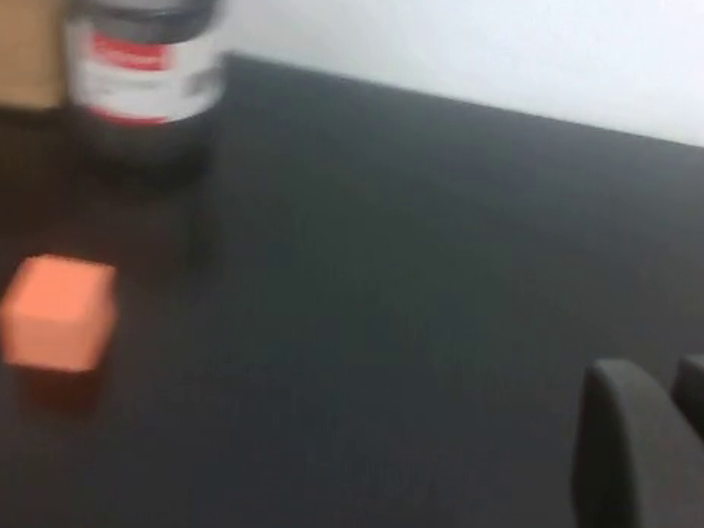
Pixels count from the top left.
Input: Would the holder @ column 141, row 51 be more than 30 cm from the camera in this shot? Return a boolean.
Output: True
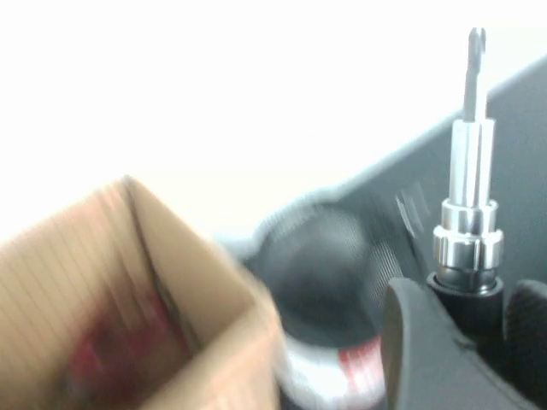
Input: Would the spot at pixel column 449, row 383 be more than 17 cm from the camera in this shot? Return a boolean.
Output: False
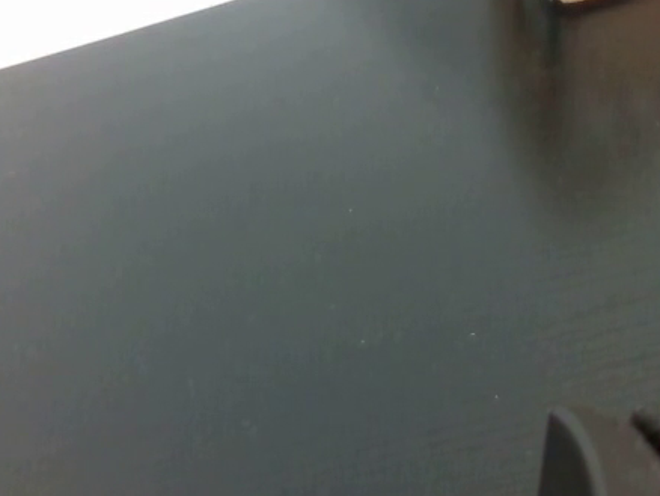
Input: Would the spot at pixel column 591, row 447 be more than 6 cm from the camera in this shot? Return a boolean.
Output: True
